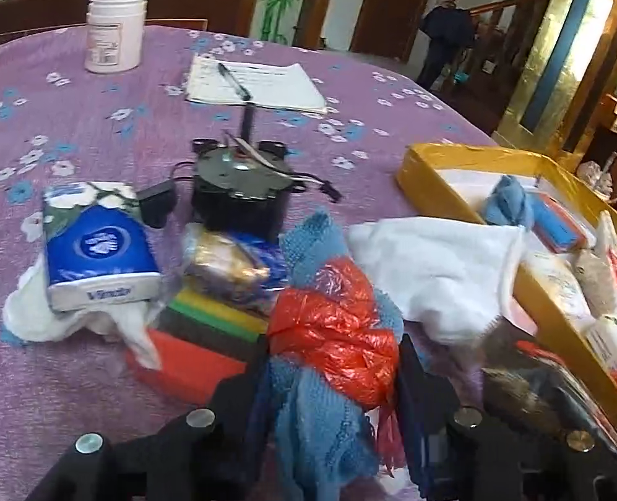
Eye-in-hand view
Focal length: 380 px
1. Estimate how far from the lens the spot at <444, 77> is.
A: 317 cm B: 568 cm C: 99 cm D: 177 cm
A
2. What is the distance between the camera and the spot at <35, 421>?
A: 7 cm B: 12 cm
B
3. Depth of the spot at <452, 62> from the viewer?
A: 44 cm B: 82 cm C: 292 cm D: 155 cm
C
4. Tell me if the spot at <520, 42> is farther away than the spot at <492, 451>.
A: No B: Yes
B
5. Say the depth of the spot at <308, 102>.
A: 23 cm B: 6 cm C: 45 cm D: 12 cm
C
